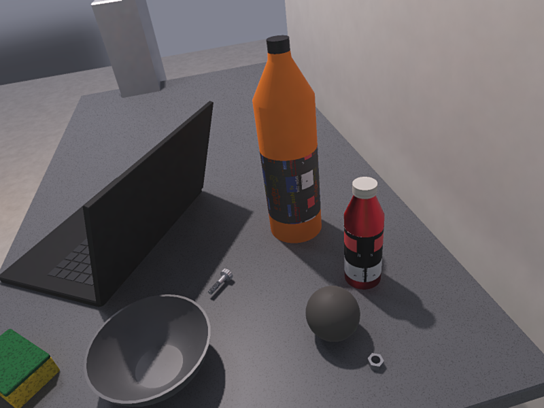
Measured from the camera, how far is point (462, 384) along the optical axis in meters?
0.443

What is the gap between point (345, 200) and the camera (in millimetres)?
745

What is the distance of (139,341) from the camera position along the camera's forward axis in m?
0.525

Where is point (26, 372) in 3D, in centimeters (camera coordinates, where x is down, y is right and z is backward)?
(19.9, -28.9, -47.6)

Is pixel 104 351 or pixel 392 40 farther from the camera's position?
pixel 392 40

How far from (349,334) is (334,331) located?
0.024 metres

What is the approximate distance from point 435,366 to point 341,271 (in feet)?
0.601

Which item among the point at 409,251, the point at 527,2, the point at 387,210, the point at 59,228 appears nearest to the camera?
the point at 527,2

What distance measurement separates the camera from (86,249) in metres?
0.690

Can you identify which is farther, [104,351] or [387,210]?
[387,210]

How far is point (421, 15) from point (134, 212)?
0.550 m

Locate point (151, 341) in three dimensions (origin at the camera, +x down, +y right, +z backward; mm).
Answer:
(180, -158, -528)

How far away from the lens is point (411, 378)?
0.455m

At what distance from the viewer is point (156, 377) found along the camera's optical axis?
0.487m

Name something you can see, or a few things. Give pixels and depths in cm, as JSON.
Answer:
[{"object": "bowl", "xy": [147, 350], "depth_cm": 51.9}, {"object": "bottle", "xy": [363, 235], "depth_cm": 51.2}, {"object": "nut", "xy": [376, 358], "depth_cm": 47.5}, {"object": "bolt", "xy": [224, 277], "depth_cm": 60.1}]

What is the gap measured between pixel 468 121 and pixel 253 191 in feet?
1.313

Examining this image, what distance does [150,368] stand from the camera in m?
0.498

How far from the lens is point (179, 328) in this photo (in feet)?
1.741
